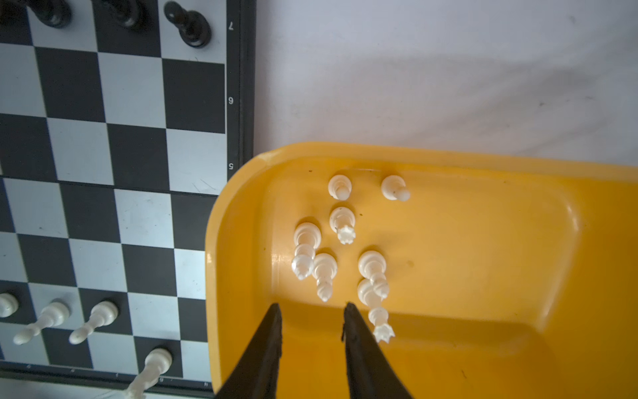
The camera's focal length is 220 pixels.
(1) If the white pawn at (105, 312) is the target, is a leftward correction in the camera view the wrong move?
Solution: no
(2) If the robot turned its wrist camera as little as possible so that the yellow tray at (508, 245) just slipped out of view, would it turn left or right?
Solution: left
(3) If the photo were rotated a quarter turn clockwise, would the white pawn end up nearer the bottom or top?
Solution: top
